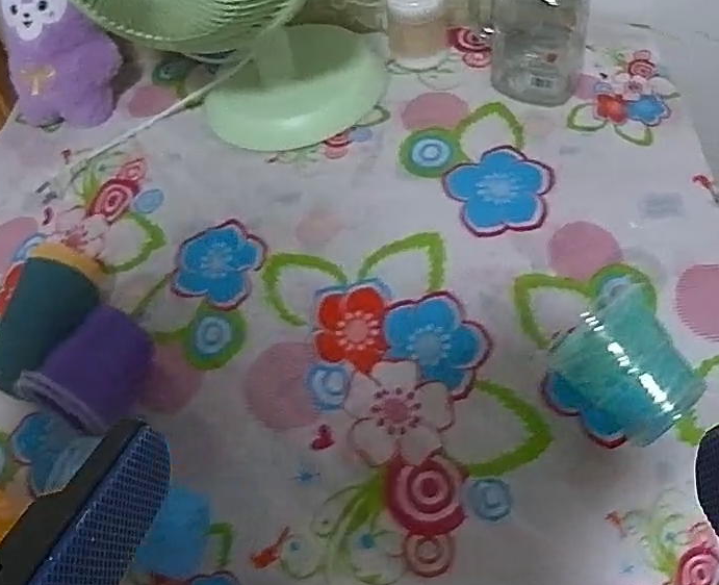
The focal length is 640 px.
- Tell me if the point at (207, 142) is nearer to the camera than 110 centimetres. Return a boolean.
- true
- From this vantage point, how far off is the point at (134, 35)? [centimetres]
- 44 centimetres
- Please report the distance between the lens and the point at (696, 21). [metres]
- 0.59 metres
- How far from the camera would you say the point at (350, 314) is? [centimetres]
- 44 centimetres
